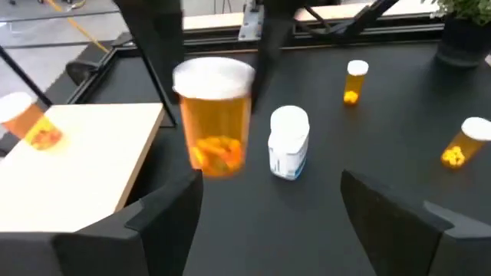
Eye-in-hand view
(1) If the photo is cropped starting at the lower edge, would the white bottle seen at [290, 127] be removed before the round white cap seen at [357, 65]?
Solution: yes
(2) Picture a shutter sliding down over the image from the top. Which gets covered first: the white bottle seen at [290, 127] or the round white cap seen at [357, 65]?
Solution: the round white cap
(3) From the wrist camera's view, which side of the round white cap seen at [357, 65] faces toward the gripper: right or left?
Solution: left
